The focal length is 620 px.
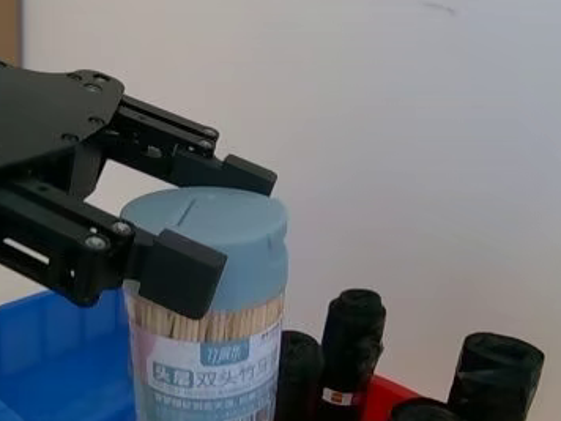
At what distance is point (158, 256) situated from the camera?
15.1cm

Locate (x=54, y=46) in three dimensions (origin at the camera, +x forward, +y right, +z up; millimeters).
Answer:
(817, -302, 219)

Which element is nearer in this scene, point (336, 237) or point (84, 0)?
point (336, 237)

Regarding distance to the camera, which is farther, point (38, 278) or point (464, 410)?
point (464, 410)

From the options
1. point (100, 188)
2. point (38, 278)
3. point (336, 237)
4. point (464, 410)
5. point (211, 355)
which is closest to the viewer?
point (38, 278)

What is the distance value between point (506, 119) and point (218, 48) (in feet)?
0.982

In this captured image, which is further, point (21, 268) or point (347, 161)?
point (347, 161)

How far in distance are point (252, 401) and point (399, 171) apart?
0.409m

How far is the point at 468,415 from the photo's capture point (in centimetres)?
37.8

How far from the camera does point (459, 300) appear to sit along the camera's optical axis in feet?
1.821

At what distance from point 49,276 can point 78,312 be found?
45.4 cm

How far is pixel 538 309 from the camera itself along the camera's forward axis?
51.7cm

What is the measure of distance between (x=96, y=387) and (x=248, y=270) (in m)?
0.432

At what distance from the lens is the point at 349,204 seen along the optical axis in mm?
601

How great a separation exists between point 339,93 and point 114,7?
31.9cm

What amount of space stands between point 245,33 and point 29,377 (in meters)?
0.391

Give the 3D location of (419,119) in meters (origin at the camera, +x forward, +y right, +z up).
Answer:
(0.546, 0.116, 0.076)

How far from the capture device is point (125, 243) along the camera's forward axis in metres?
0.148

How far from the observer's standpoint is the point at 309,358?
0.335 meters

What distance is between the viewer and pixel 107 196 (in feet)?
2.658

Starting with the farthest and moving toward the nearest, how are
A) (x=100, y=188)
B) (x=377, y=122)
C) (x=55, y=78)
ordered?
(x=100, y=188), (x=377, y=122), (x=55, y=78)

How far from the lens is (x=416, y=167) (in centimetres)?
55.5

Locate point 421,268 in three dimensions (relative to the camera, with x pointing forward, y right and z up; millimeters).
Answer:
(571, 125, -53)
